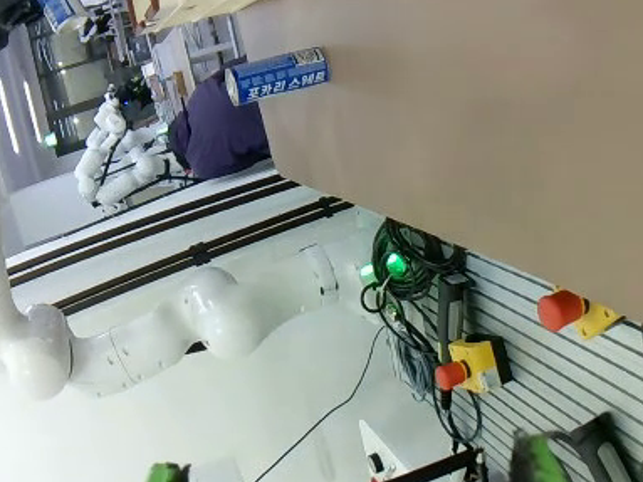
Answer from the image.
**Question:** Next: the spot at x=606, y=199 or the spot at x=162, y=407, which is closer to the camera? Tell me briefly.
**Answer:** The spot at x=606, y=199.

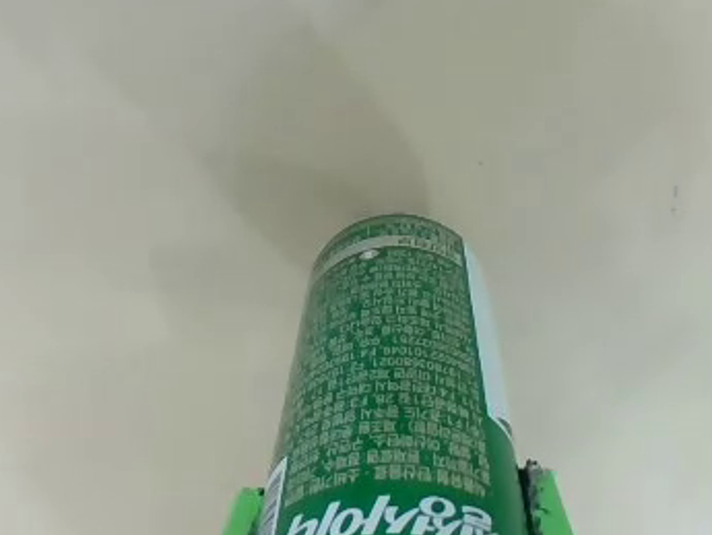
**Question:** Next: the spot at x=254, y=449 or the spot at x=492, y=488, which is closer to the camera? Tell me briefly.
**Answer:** The spot at x=492, y=488.

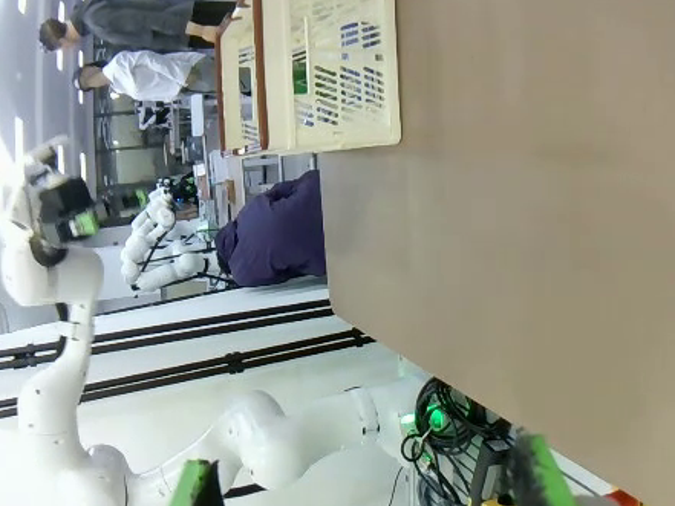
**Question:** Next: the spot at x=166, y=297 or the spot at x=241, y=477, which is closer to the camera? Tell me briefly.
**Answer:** The spot at x=241, y=477.

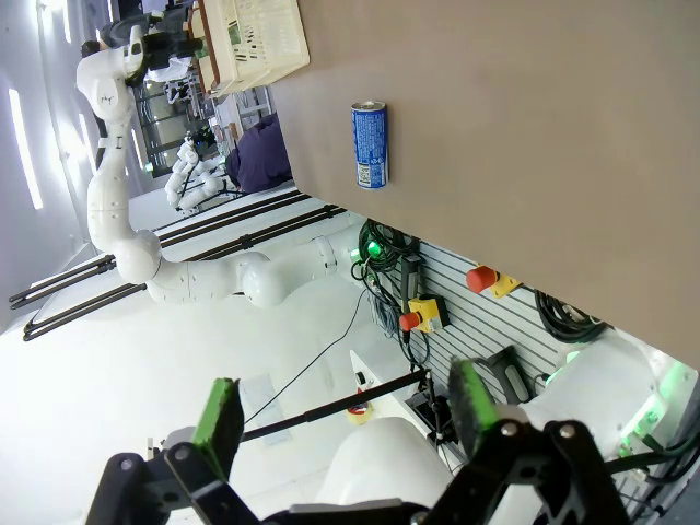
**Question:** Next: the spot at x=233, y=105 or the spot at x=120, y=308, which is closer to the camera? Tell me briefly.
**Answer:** The spot at x=120, y=308.

